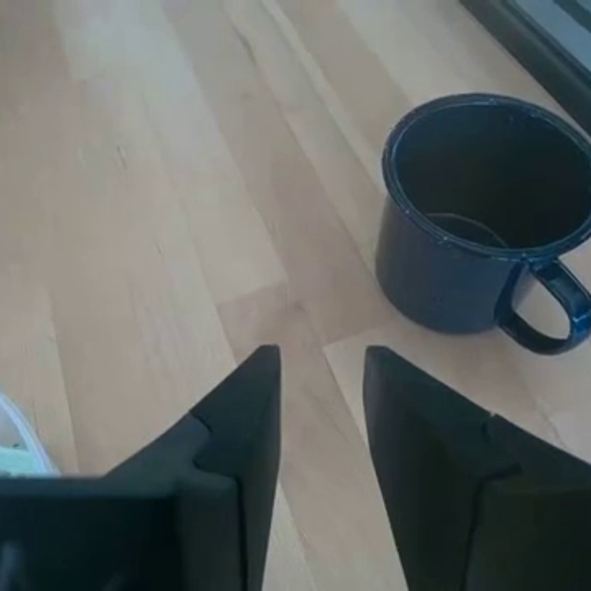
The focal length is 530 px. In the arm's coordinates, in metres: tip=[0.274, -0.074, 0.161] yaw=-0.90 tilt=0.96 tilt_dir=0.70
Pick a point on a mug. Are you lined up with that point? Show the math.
Mug: at (493, 215)
Spot straight below the gripper: (310, 540)
Offset right in the image ≈ 0.116 m
Offset up in the image ≈ 0.171 m
Image right, in the arm's axes = (cos(yaw), sin(yaw)) = (cos(-0.90), sin(-0.90)) = (0.622, -0.783)
Image up, in the arm's axes = (-sin(yaw), cos(yaw)) = (0.783, 0.622)
Move = offset right × image right + offset up × image up = 0.116 × (0.622, -0.783) + 0.171 × (0.783, 0.622) = (0.206, 0.016) m
Goal = tip + move = (0.274, -0.074) + (0.206, 0.016) = (0.480, -0.058) m
Distance to move = √(0.206² + 0.016²) = 0.207 m
Lined up (within 0.02 m)? 0.207 ≥ 0.02, so no
